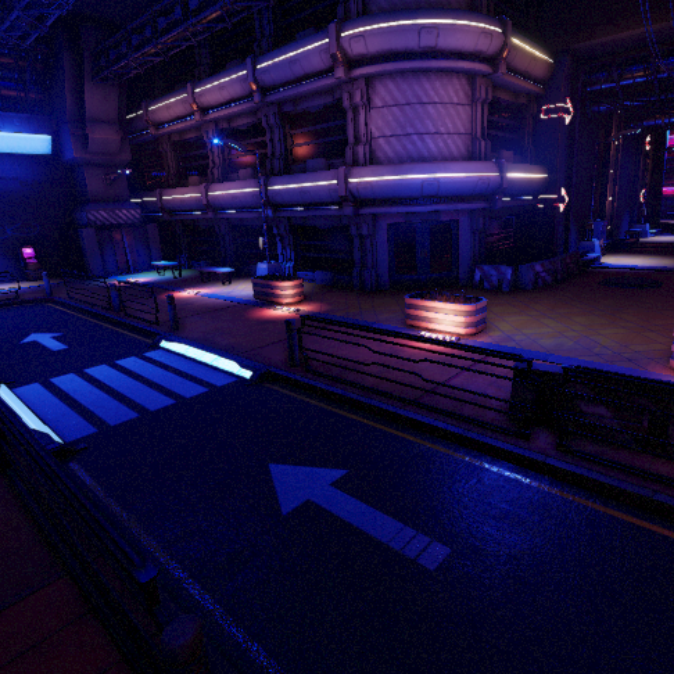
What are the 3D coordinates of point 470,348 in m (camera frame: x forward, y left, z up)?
(6.48, -2.02, -0.17)

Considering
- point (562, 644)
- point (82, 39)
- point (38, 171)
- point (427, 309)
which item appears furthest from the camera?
point (38, 171)

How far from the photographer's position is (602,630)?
3707 millimetres

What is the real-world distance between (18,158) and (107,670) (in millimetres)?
29772

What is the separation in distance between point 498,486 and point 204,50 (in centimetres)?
2378

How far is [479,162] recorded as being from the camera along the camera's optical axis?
1527cm

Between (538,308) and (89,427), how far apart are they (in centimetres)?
1192

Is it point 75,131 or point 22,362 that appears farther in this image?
point 75,131

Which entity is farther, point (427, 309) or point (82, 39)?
point (82, 39)

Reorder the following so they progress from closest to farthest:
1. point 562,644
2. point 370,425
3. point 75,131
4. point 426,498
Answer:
1. point 562,644
2. point 426,498
3. point 370,425
4. point 75,131

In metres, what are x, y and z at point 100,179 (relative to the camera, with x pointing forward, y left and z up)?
(25.97, 13.17, 8.95)

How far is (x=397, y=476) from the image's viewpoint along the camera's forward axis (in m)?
6.07

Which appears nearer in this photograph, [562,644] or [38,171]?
[562,644]

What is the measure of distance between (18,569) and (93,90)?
84.4 feet

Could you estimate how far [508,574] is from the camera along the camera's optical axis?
171 inches

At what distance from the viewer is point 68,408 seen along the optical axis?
925 centimetres

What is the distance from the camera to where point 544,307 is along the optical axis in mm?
13317

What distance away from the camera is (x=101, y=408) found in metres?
9.12

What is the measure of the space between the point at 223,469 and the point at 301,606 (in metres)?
2.74

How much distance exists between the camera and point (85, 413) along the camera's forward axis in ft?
29.3

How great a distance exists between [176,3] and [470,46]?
1125cm

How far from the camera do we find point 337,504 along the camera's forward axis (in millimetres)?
5652

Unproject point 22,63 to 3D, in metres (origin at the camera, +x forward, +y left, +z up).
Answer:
(23.52, 15.83, 14.00)
